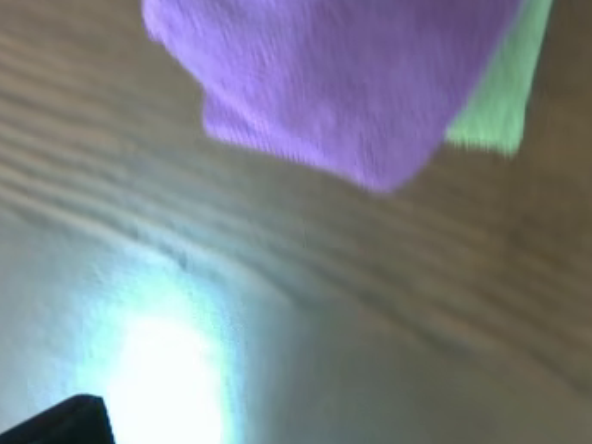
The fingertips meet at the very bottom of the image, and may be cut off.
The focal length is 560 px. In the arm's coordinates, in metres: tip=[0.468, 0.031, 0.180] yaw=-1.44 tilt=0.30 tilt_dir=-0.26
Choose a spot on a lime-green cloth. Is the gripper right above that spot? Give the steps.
Lime-green cloth: pixel (486, 129)
Where the gripper would land: (315, 230)
Gap right in the picture: about 0.077 m
Gap up in the picture: about 0.049 m
Picture right, in the arm's axes = (cos(yaw), sin(yaw)) = (cos(-1.44), sin(-1.44)) = (0.130, -0.991)
Picture up, in the arm's axes = (-sin(yaw), cos(yaw)) = (0.991, 0.130)
Move = gap right * picture right + gap up * picture up = 0.077 * (0.130, -0.991) + 0.049 * (0.991, 0.130) = (0.059, -0.070) m
Goal = tip + move = (0.468, 0.031) + (0.059, -0.070) = (0.527, -0.039) m
Distance to move = sqrt(0.059^2 + (-0.070)^2) = 0.092 m
Lined up (within 0.02 m)? 0.092 >= 0.02, so no
